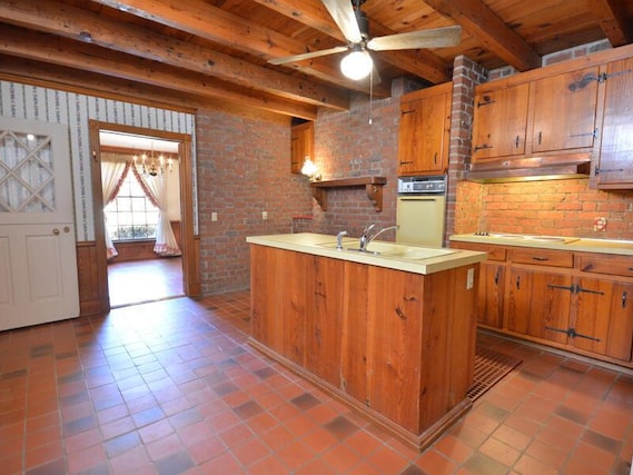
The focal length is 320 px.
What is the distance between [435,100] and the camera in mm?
3428

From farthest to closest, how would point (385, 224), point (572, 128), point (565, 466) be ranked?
1. point (385, 224)
2. point (572, 128)
3. point (565, 466)

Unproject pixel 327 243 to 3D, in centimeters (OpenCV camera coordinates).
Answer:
(8, 4, 247)

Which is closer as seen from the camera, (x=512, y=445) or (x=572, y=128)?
(x=512, y=445)

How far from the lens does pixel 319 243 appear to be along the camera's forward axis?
2454 millimetres

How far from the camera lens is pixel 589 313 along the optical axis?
2.57 meters

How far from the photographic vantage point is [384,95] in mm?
3930

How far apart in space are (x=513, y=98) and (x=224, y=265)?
12.8 feet

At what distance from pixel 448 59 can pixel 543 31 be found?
0.81 metres

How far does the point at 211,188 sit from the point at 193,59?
172cm

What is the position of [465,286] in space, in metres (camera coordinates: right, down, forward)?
(0.87, 0.29, 1.89)

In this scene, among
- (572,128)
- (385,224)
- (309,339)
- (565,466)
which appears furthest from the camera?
(385,224)

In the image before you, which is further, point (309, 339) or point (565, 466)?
point (309, 339)

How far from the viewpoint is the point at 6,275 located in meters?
3.09

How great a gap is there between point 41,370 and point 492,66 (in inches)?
195

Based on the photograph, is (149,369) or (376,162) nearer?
(149,369)

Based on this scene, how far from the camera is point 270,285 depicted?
2621 mm

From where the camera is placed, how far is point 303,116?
480cm

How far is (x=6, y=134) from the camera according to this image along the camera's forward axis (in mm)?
3028

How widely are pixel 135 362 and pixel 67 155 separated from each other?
92.2 inches

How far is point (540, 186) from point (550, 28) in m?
1.38

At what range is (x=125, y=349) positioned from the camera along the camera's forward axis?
2.77m

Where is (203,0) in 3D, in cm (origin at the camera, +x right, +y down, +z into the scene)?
(-87, -181, 244)
